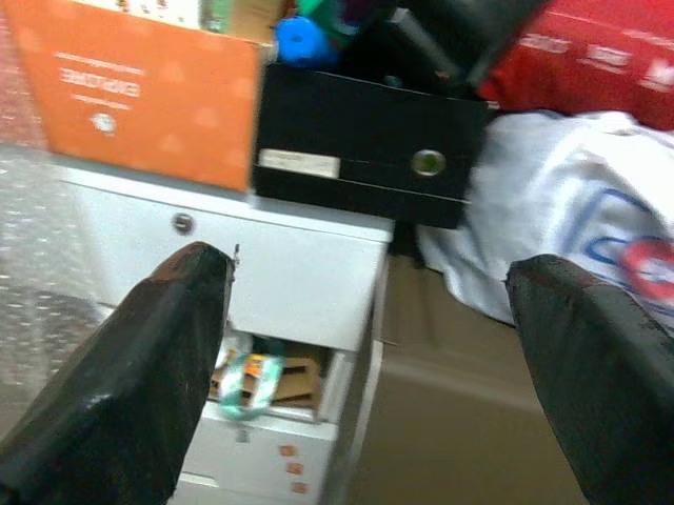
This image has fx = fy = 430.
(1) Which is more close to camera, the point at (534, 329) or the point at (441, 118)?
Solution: point at (534, 329)
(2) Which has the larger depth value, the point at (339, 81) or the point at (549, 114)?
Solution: point at (549, 114)
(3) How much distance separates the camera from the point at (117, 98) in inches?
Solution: 15
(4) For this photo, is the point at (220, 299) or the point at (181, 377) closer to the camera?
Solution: point at (181, 377)
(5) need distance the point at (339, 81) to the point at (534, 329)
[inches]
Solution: 12
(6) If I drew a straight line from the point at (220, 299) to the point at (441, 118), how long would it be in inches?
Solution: 13
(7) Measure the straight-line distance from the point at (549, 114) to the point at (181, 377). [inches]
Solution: 20
